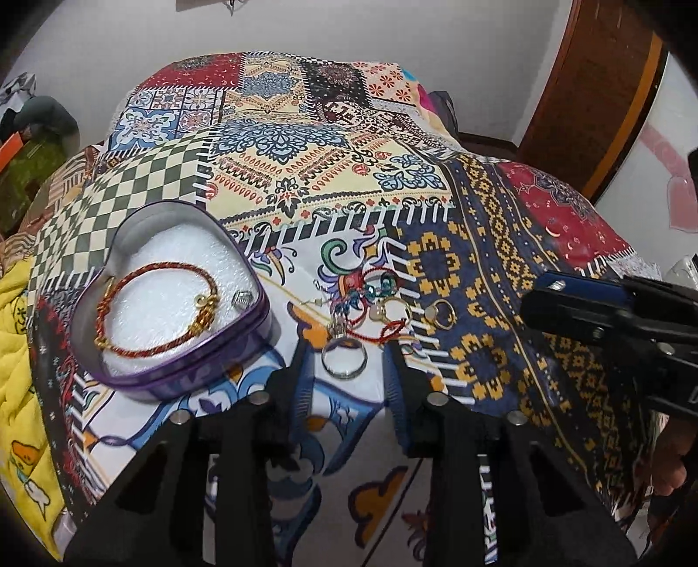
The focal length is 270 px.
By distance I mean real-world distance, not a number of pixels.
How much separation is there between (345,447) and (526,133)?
2.309 meters

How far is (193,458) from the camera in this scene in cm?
5.3

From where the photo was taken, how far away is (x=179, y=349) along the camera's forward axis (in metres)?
0.089

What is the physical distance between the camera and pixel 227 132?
0.186 m

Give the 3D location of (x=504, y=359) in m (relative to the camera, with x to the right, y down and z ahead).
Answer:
(0.093, 0.047, 0.137)

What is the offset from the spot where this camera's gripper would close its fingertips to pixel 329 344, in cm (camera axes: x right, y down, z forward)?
(-1.0, -0.4, -0.2)

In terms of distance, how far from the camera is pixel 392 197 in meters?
0.164

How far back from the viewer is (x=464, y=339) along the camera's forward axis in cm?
14.3

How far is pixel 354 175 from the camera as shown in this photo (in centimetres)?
17.2

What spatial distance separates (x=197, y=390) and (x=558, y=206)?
0.316 m

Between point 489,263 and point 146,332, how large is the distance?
0.703 ft

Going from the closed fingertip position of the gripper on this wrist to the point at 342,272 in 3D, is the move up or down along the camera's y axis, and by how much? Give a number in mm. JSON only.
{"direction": "up", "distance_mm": 40}

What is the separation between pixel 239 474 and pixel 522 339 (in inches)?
6.87

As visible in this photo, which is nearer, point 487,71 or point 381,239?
point 381,239

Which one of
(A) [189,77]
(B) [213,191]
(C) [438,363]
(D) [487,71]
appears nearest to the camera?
(C) [438,363]

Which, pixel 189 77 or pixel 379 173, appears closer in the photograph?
pixel 379 173

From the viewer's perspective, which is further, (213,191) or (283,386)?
(213,191)

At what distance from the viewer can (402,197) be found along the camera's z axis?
6.54 inches

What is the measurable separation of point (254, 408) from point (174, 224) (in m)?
0.114

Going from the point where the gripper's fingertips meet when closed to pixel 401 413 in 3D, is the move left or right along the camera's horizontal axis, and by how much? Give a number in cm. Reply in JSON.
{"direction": "right", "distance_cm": 1.7}

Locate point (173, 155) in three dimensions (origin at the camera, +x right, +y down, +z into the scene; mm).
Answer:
(-138, -98, 159)

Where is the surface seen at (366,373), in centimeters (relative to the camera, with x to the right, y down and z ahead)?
(0.8, 4.3, 12.1)

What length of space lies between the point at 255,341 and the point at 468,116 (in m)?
1.981

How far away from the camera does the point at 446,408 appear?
0.235 feet

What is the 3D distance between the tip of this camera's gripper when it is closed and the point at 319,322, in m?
0.021

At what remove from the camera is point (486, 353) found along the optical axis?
0.137m

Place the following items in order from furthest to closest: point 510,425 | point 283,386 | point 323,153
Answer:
1. point 323,153
2. point 283,386
3. point 510,425
